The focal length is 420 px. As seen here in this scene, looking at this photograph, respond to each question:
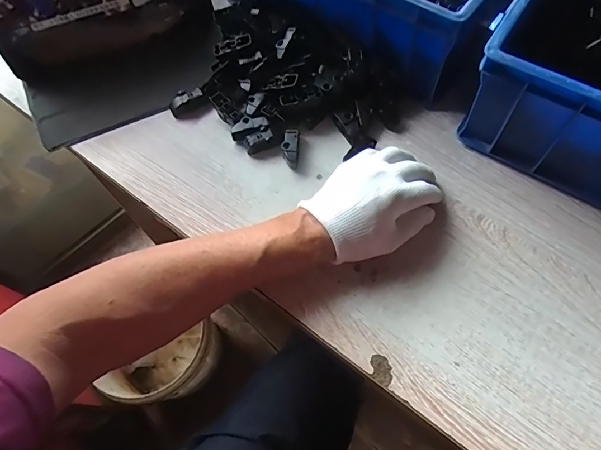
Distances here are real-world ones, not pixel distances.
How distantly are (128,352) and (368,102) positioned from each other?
34.8 centimetres

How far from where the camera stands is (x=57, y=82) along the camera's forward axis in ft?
1.815

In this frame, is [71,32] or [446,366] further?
[71,32]

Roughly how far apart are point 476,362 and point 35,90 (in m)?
0.582

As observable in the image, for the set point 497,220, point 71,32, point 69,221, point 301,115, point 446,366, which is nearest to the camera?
point 446,366

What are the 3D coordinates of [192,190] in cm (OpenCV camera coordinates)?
(-11.8, -3.8, 47.1)

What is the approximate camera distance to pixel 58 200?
130.7 cm

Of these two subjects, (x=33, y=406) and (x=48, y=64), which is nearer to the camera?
(x=33, y=406)

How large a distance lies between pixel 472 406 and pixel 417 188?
197mm

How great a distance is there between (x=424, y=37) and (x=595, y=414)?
38.2cm

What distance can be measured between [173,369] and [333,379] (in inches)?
24.29

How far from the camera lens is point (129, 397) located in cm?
88.4

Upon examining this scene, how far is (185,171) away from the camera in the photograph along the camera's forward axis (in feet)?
1.579

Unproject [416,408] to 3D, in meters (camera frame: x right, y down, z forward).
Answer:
(0.100, 0.159, 0.360)

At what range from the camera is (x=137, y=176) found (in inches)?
18.85

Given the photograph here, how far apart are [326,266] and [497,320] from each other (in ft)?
0.553

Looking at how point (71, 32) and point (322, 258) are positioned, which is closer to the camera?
point (322, 258)

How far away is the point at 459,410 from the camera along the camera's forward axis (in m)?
0.355

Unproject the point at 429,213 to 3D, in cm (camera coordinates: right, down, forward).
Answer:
(13.0, -1.1, 41.9)

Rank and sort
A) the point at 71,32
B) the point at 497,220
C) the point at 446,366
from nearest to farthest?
the point at 446,366, the point at 497,220, the point at 71,32

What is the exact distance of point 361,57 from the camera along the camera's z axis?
1.546 feet

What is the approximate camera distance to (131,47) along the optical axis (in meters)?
0.575

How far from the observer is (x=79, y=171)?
4.299 feet
